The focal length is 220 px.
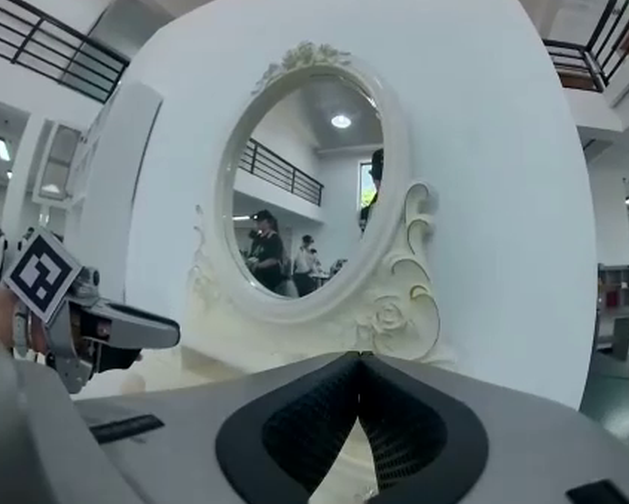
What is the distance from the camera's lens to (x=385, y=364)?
92mm

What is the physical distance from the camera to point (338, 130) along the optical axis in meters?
0.483

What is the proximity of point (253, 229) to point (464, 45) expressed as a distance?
0.722 meters

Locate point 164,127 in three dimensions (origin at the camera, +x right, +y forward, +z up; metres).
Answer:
(-0.729, 0.906, 0.563)

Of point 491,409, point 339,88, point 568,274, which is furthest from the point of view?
point 339,88

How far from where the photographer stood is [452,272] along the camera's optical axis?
352 mm

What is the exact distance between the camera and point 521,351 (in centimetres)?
27.8

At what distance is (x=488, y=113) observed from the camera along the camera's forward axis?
324 mm

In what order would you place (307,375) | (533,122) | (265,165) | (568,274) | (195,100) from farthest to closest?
(195,100) → (265,165) → (533,122) → (568,274) → (307,375)

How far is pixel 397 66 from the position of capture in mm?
417

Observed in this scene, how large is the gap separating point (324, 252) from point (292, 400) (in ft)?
1.353

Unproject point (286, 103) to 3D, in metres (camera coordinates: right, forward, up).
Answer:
(-0.095, 0.574, 0.420)

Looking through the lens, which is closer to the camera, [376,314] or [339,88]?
[376,314]

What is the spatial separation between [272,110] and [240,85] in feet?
0.633

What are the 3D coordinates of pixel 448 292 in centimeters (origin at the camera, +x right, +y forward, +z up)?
(23.7, 35.3, -7.6)

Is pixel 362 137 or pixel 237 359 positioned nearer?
pixel 237 359

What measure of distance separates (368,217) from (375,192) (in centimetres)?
5.5

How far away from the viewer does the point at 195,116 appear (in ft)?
2.486

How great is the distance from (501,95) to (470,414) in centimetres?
57.7

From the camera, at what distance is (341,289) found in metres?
0.392

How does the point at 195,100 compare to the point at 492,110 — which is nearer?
the point at 492,110

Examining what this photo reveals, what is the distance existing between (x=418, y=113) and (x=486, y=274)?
0.362 m

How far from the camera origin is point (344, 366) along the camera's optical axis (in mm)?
96
